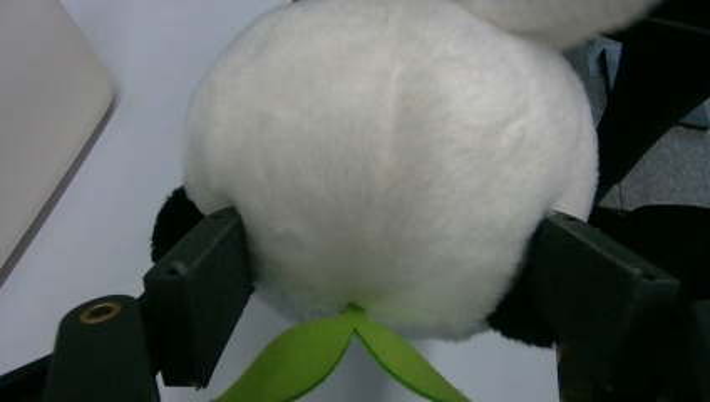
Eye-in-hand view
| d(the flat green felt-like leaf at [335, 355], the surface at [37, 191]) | 24 centimeters |
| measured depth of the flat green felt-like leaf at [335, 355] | 8 centimeters |
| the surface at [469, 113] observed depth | 8 centimeters |
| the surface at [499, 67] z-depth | 8 centimeters |
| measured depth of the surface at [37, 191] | 22 centimeters |
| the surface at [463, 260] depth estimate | 8 centimeters |
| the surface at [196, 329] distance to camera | 7 centimeters |
